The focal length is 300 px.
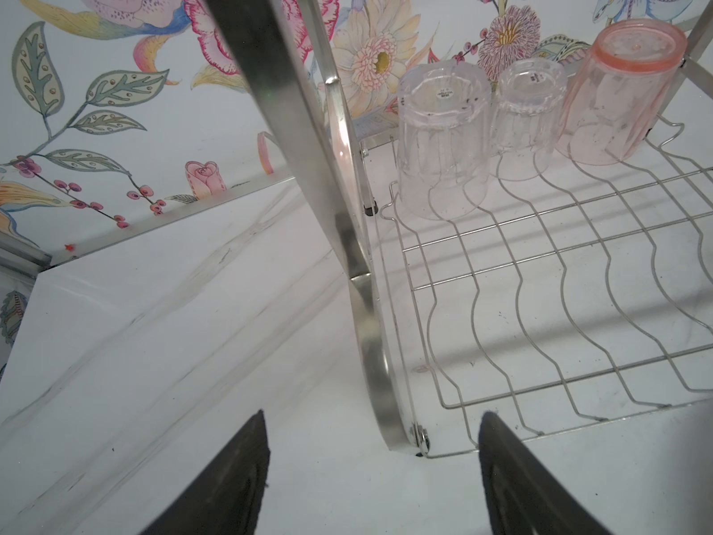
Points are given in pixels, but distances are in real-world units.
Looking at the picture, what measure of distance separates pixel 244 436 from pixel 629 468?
26.3cm

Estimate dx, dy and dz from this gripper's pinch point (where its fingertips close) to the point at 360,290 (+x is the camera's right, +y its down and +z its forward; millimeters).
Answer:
(-3, -39, 42)

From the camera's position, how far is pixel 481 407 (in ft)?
0.779

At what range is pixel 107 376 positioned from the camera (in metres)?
0.334

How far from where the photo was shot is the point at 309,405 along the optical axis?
0.893ft

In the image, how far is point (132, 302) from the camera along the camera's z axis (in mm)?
373

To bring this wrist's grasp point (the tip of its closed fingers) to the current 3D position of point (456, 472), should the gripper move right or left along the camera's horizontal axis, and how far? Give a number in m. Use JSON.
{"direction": "right", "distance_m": 0.071}

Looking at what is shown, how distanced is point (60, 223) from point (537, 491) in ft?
1.947

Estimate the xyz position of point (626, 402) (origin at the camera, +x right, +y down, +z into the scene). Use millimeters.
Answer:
(202, 95, 215)

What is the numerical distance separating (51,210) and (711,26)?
2.399ft

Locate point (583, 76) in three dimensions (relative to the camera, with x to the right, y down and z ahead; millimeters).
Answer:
(176, -139, 219)

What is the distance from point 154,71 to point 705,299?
554 mm

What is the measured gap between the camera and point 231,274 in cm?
35.8

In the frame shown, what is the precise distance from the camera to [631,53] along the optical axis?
0.196 meters

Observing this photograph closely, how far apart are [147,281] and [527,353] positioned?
424 mm

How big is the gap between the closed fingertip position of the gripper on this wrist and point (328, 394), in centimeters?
18.8

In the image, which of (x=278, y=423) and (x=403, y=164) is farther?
(x=278, y=423)

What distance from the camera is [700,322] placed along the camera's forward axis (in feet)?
0.729

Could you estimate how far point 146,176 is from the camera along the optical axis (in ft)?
1.369

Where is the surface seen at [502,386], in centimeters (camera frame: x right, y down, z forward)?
(11.9, 9.0, 23.9)

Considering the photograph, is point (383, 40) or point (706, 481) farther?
point (383, 40)

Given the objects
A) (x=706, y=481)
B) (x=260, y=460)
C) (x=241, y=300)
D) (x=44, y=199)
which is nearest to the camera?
(x=260, y=460)

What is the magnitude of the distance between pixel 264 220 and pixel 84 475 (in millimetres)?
282

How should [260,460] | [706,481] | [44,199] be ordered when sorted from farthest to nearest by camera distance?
1. [44,199]
2. [706,481]
3. [260,460]

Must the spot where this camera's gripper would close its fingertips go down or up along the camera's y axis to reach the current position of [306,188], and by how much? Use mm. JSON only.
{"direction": "up", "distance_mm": 72}

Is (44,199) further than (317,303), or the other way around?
(44,199)

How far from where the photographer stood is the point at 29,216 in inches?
16.59
